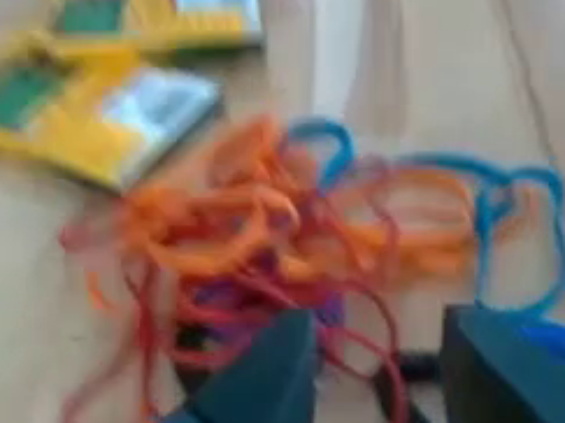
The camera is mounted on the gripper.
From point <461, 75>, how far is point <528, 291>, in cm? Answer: Going straight from point <461, 75> to point <528, 291> covers 12.5 cm.
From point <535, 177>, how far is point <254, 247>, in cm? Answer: Going straight from point <535, 177> to point <254, 247> covers 12.5 cm.
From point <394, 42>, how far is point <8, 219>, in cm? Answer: Going straight from point <394, 42> to point <8, 219> covers 19.6 cm.
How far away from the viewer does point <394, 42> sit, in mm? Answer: The depth of point <394, 42> is 371 mm.
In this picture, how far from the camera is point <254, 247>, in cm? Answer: Point <254, 247> sits 25.0 cm from the camera.
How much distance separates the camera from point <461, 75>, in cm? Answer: From where the picture was taken, point <461, 75> is about 35.0 cm away.
